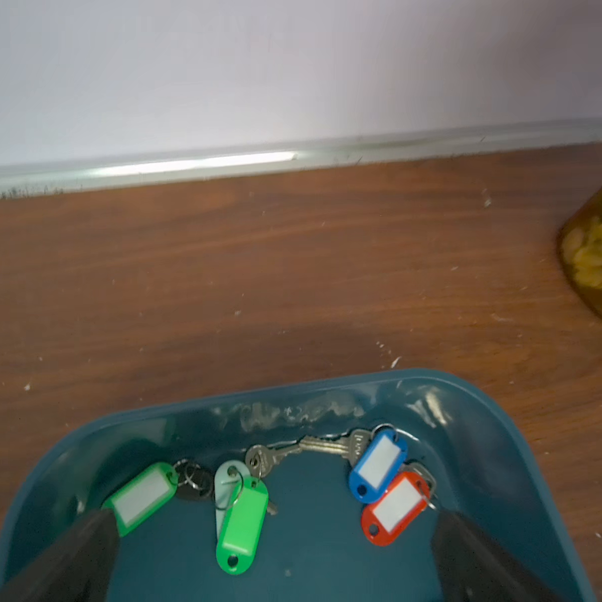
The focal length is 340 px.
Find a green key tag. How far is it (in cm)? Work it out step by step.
Pixel: (148, 492)
Edges: (130, 481), (154, 511)
Apparent size = √((154 - 130)² + (511 - 481)²) = 38 px
Physical size ≈ 2.2 cm
Distance from the camera = focal length · physical size / apparent size = 340 · 2.2 / 38 = 19.7 cm
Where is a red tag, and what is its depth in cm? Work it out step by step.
Pixel: (389, 515)
Edges: (367, 536), (423, 479)
Apparent size = √((423 - 367)² + (536 - 479)²) = 80 px
Physical size ≈ 4.7 cm
Distance from the camera = focal length · physical size / apparent size = 340 · 4.7 / 80 = 20.0 cm
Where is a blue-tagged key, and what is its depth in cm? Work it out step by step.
Pixel: (379, 465)
Edges: (356, 498), (399, 435)
Apparent size = √((399 - 356)² + (498 - 435)²) = 76 px
Physical size ≈ 4.6 cm
Distance from the camera = focal length · physical size / apparent size = 340 · 4.6 / 76 = 20.6 cm
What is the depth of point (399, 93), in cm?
31.4
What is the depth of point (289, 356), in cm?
25.2
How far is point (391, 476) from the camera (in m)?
0.209
